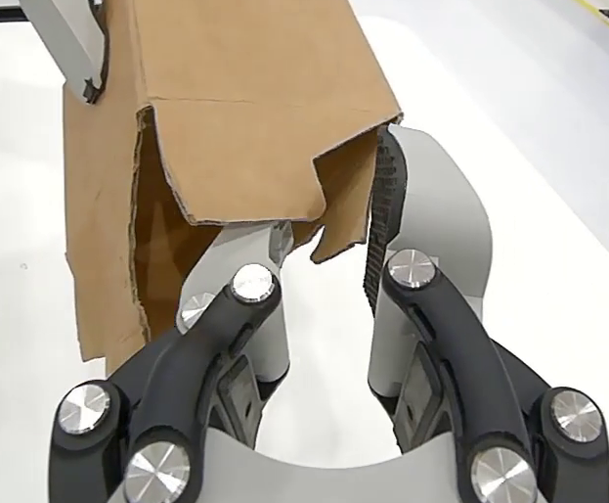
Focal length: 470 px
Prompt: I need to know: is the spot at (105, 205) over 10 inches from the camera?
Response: Nope

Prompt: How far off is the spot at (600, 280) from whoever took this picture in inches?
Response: 17.2 inches

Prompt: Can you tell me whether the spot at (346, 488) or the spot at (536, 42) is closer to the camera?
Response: The spot at (346, 488)

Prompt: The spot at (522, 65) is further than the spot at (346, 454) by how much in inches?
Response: 65.2 inches

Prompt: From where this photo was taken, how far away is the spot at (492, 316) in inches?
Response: 15.7 inches

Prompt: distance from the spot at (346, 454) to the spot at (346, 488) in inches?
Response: 11.0 inches

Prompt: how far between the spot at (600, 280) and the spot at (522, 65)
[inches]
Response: 74.5 inches

